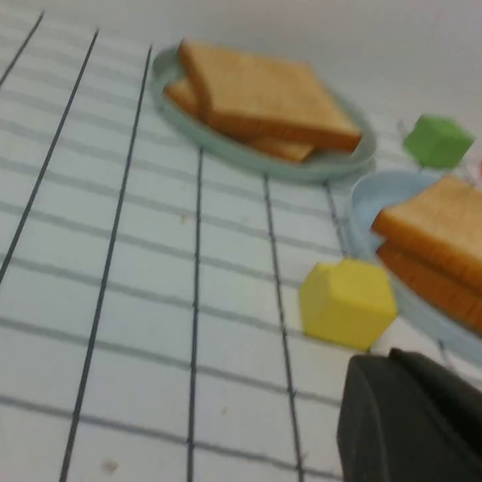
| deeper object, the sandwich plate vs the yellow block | sandwich plate |
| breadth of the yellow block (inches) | 2.0 |
